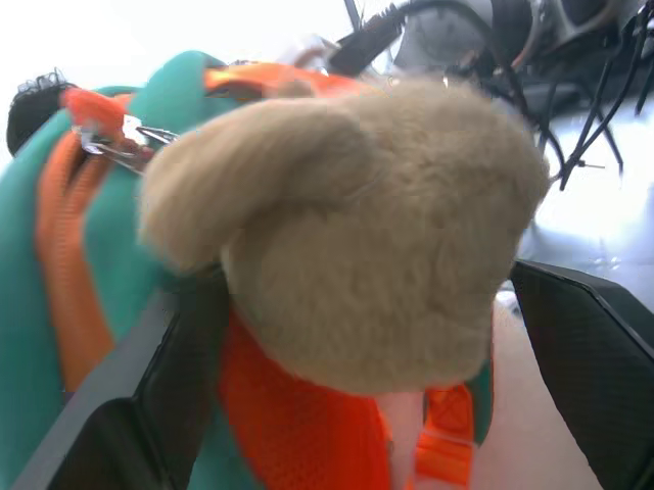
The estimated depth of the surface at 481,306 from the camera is 80 millimeters.
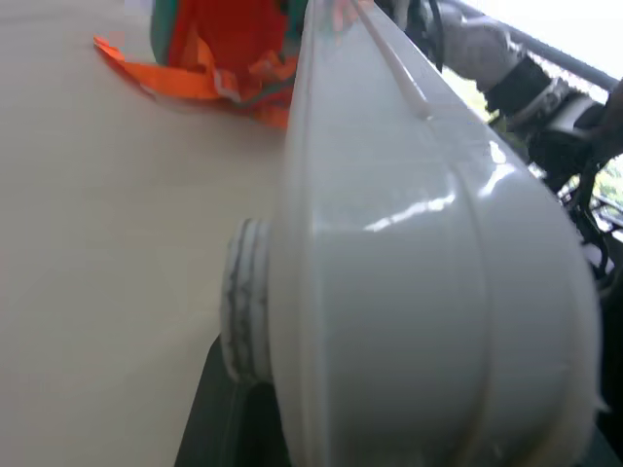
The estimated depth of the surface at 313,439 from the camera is 53 millimeters.
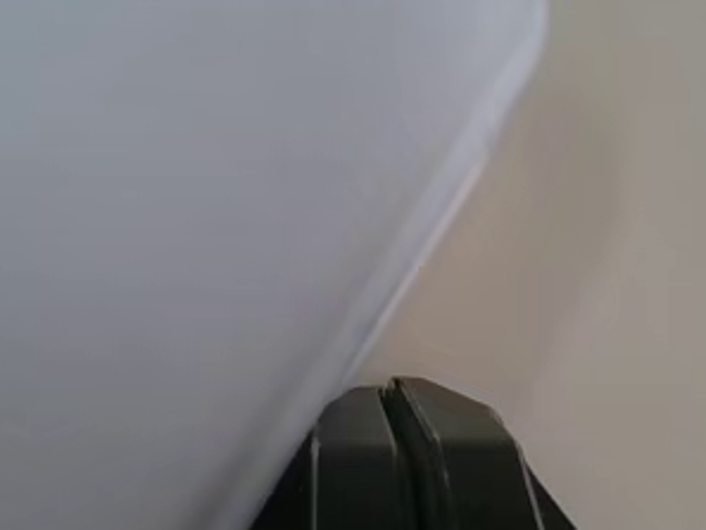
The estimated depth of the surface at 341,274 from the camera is 90 millimeters.
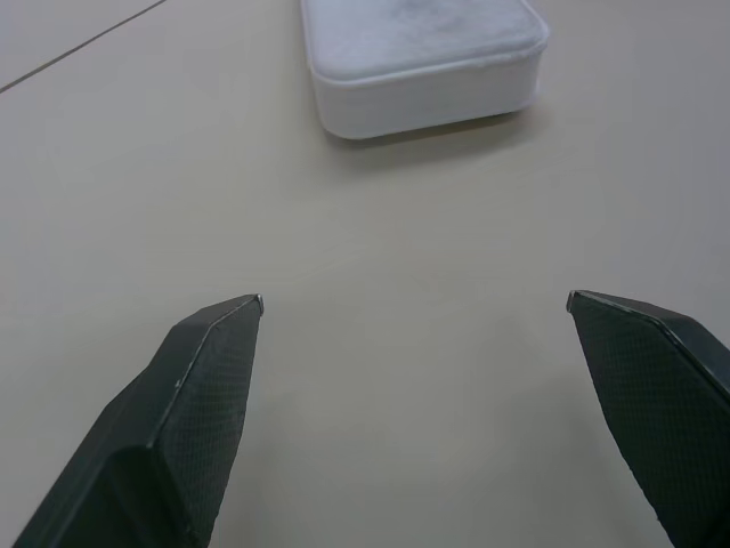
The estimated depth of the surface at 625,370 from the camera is 78 millimeters.
